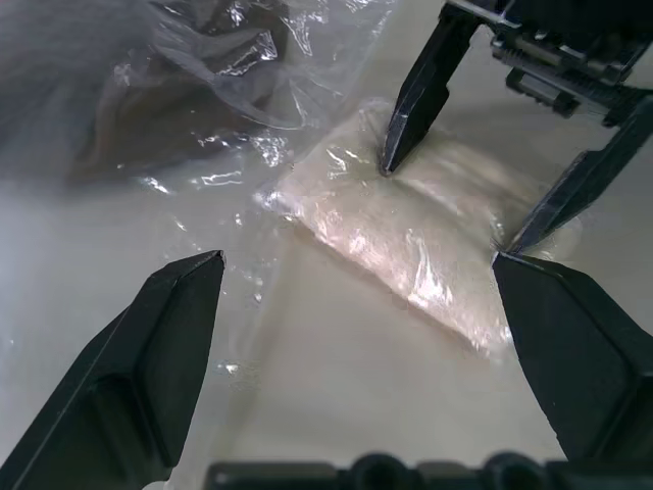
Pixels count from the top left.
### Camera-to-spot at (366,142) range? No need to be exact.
about 19 cm

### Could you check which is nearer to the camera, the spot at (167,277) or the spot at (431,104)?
the spot at (167,277)

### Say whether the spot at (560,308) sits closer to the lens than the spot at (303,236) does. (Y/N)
Y

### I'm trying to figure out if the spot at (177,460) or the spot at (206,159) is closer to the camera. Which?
the spot at (177,460)

